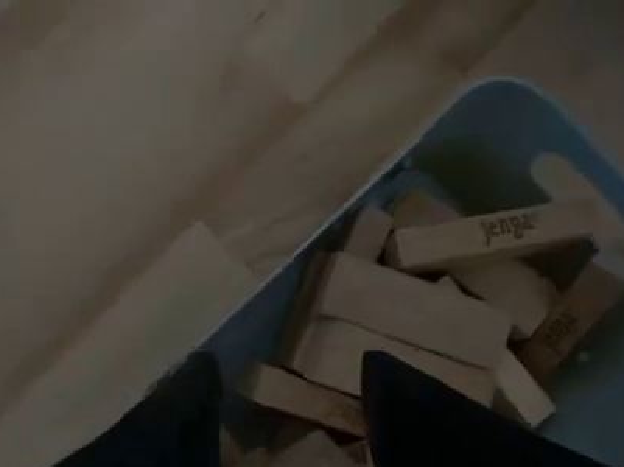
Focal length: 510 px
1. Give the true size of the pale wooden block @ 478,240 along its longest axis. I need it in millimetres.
80 millimetres.
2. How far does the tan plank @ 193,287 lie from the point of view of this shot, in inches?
10 inches.
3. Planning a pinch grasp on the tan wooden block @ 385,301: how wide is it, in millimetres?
24 millimetres.
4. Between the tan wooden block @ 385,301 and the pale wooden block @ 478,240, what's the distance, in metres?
0.04 metres.
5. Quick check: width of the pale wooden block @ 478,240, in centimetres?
2 centimetres.
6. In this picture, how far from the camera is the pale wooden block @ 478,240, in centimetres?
19 centimetres.
